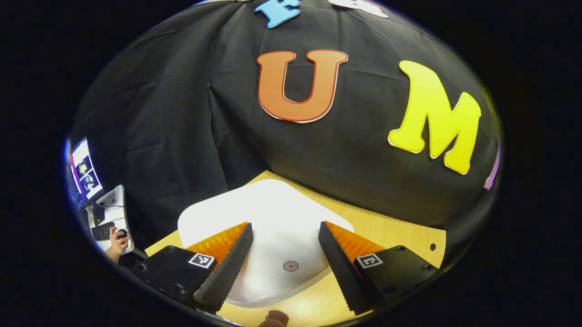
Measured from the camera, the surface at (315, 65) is 306 millimetres away.
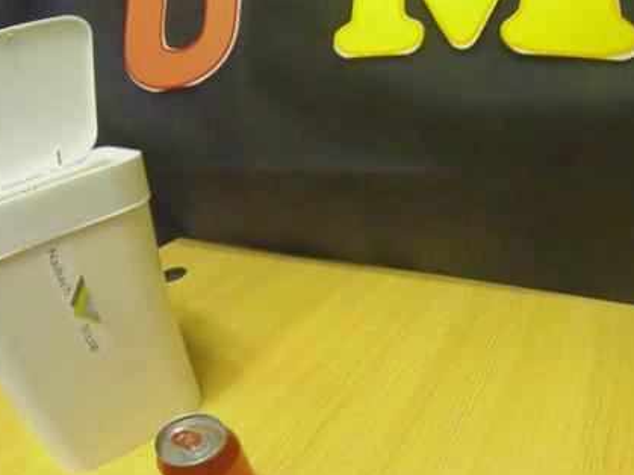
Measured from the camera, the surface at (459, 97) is 530 millimetres away.
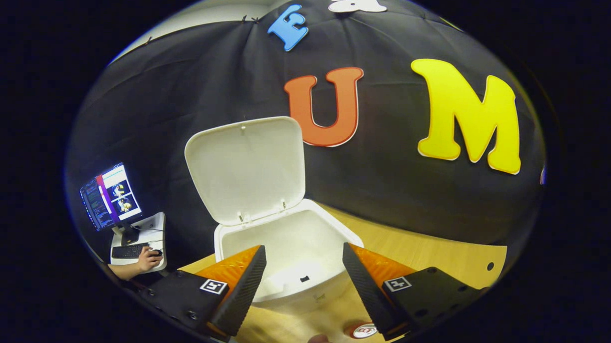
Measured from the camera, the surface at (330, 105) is 494 millimetres away.
